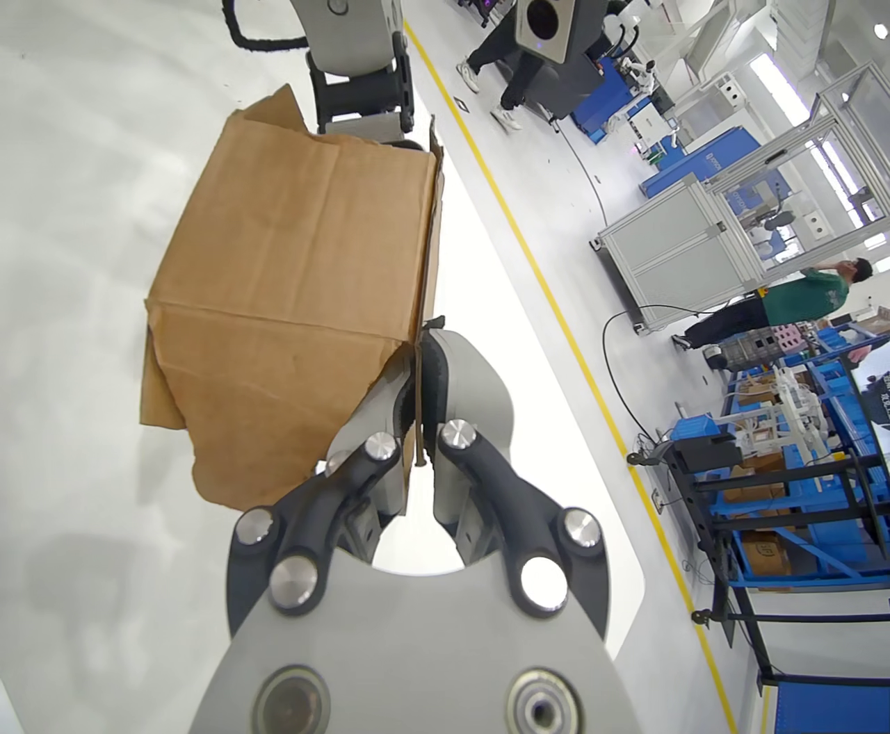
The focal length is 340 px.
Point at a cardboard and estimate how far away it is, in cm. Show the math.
Location: (295, 276)
Edges: (166, 253), (394, 352)
Apparent size = sqrt((394 - 166)^2 + (352 - 253)^2) = 249 px
Physical size ≈ 7.9 cm
Distance from the camera = focal length * physical size / apparent size = 340 * 7.9 / 249 = 10.8 cm
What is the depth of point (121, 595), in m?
0.190
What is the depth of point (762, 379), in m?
4.110
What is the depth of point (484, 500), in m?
0.071
